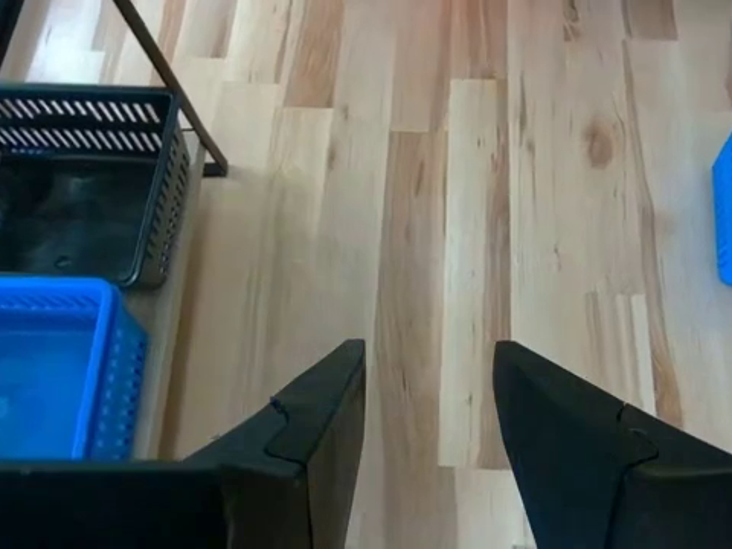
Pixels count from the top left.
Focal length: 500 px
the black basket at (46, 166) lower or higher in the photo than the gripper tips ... higher
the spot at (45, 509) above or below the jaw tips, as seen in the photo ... below
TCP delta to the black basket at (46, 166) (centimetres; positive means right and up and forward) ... [-24.1, 1.5, 23.2]
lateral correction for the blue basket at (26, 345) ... left
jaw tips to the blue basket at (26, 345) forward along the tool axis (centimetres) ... 14.9
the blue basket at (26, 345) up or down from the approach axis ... down
